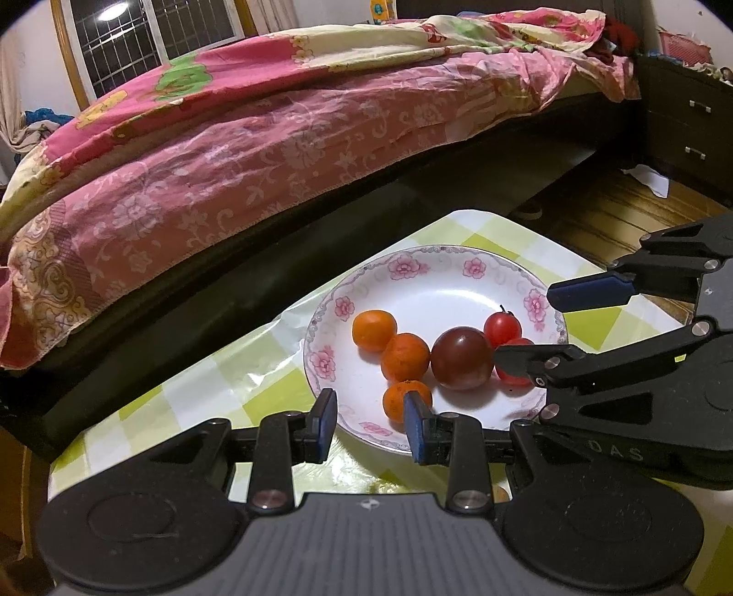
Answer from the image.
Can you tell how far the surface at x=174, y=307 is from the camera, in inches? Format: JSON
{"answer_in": 10.3}
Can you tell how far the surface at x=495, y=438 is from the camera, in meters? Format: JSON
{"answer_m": 0.099}
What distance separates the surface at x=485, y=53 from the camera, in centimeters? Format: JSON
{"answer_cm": 40.8}
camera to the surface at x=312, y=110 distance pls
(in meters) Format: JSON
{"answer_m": 0.280}
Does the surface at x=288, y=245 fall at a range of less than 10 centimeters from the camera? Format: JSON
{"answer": false}
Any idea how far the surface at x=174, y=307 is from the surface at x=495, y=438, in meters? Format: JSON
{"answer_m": 0.270}
